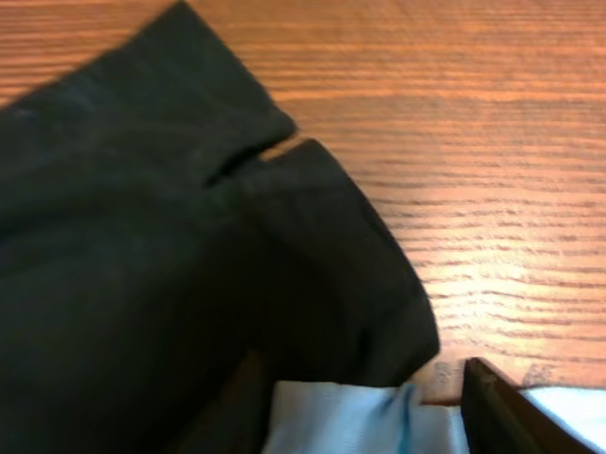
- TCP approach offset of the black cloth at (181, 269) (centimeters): 3.2
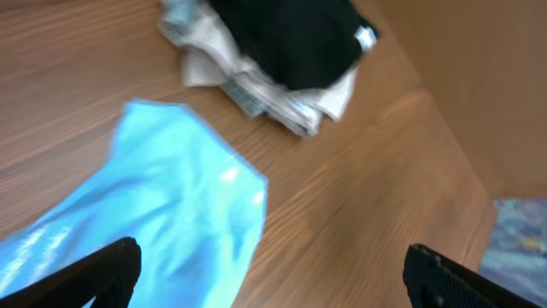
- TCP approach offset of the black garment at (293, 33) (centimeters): 29.7
